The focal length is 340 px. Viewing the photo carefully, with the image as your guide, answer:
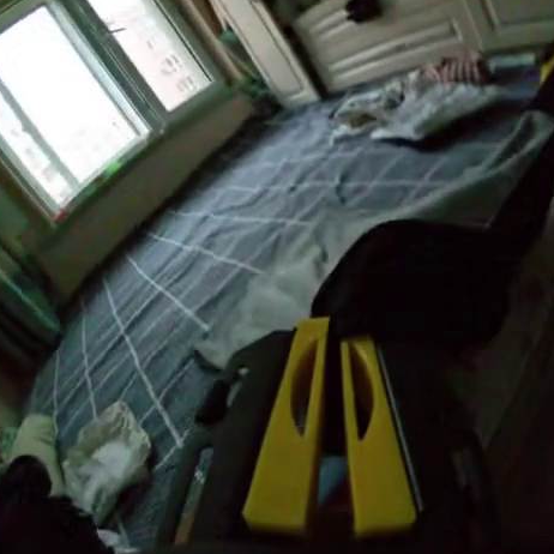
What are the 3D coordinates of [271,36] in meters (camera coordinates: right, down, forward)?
(-0.093, -1.607, 1.981)

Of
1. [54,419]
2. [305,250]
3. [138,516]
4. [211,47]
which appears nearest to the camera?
[138,516]

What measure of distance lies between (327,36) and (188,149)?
1.234m

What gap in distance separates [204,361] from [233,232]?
620 millimetres

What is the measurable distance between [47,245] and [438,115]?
225.5 cm

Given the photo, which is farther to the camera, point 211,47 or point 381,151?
point 211,47

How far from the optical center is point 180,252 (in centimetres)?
142.4

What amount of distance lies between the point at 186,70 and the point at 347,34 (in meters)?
1.480

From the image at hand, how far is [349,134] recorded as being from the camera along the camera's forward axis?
53.44 inches

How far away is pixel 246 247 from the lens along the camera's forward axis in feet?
3.486

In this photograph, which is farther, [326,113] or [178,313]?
[326,113]

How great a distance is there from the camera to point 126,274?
1.771m

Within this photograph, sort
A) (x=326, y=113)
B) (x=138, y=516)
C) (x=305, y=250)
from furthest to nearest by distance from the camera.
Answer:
1. (x=326, y=113)
2. (x=305, y=250)
3. (x=138, y=516)

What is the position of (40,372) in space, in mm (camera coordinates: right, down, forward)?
(-1331, 470, 1594)

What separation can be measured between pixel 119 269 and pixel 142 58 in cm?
173.5

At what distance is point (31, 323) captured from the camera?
1651 millimetres

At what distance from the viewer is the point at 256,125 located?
2.615 metres

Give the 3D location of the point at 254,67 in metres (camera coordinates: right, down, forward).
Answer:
(-0.223, -1.645, 2.429)

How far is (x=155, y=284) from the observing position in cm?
131.6

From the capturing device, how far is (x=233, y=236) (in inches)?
47.49

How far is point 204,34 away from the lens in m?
2.447

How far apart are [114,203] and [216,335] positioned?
5.982 ft

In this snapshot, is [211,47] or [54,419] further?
[211,47]
